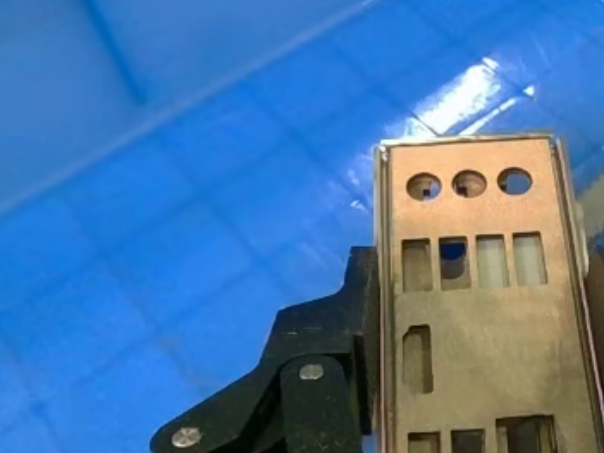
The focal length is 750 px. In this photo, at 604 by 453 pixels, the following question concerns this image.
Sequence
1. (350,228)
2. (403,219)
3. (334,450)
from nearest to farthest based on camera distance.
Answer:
1. (334,450)
2. (403,219)
3. (350,228)

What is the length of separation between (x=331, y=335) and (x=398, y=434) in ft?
0.099

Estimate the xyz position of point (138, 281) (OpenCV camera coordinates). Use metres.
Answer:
(-0.043, 0.015, 0.212)

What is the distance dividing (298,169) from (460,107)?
0.052 m

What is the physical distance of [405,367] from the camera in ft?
0.507

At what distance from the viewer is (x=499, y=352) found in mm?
150

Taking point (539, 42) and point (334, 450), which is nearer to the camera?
point (334, 450)

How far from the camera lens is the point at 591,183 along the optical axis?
19.7cm

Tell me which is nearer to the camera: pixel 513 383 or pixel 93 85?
pixel 513 383

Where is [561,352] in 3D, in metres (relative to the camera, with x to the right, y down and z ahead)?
(0.053, 0.026, 0.147)

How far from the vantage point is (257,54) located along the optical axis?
244 millimetres

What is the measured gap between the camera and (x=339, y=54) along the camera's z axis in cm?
24.4

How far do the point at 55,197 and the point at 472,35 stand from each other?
0.137 meters

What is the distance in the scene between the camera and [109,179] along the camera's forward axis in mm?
235

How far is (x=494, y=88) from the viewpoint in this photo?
0.224 metres

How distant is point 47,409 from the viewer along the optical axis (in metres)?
0.194

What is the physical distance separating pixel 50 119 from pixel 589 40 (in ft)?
0.530
